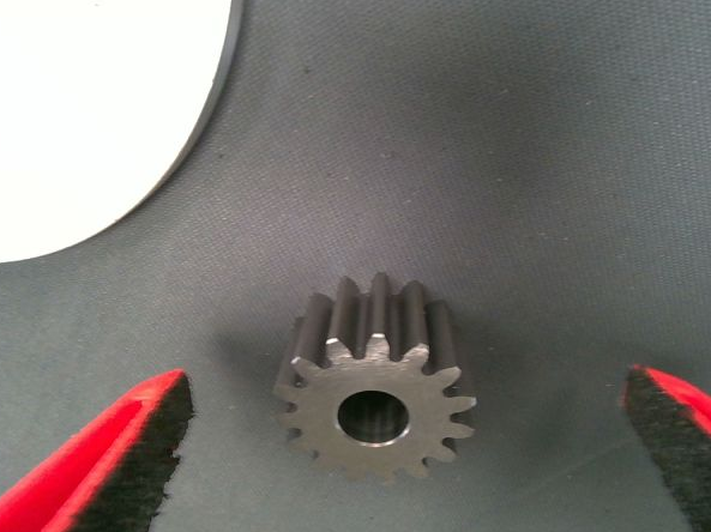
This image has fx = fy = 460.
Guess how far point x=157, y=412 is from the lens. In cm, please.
Around 8.2 centimeters.
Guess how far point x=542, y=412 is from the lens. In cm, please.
Around 12.1 centimeters.
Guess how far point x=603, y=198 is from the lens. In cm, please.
Around 9.4 centimeters.
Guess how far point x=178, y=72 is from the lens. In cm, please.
Around 8.3 centimeters.
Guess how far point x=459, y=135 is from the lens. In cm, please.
Around 9.1 centimeters.
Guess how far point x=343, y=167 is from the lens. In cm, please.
Around 9.5 centimeters.
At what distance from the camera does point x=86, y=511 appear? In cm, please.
Around 6.3 centimeters.
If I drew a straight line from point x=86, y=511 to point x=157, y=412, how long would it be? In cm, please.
Around 2.1 centimeters.
